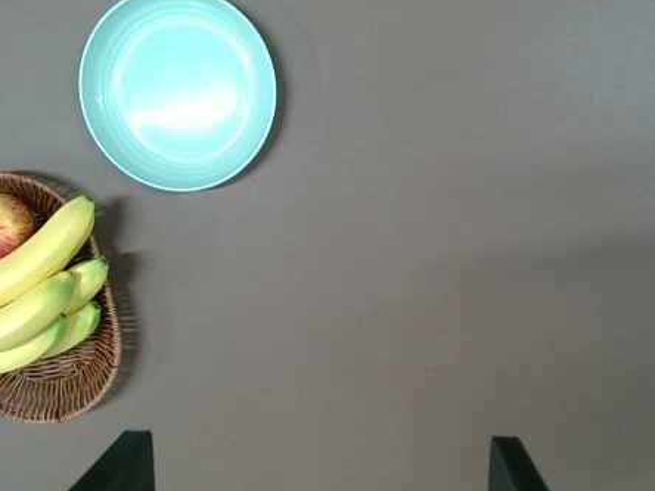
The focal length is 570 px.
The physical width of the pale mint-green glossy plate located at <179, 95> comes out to 7.8 in.
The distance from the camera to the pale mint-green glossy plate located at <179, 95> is 23.0 in.
